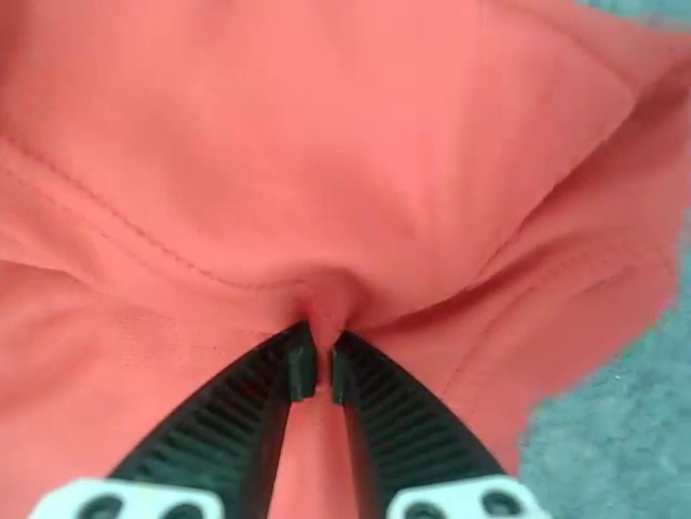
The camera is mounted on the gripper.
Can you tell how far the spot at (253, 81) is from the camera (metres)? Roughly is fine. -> 0.11
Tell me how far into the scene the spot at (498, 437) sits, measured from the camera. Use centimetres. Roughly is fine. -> 13
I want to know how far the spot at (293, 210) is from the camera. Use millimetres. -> 116
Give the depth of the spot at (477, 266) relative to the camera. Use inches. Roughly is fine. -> 5
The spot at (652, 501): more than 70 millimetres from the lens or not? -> Yep
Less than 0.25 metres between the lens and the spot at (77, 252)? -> Yep
